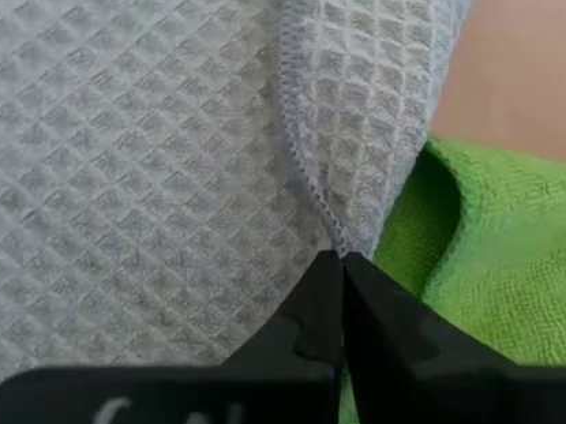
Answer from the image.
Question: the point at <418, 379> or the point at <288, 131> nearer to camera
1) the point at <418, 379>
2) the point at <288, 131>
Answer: 1)

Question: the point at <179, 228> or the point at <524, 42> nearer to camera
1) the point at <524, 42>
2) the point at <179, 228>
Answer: 2)

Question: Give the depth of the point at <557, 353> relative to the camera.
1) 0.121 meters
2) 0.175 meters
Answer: 1)

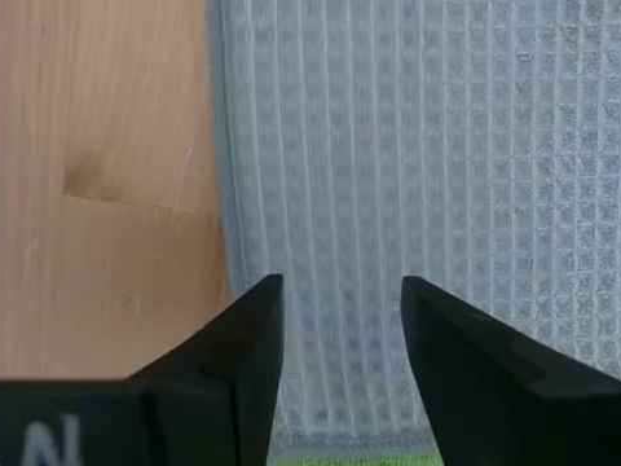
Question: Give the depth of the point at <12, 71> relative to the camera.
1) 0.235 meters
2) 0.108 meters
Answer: 2)

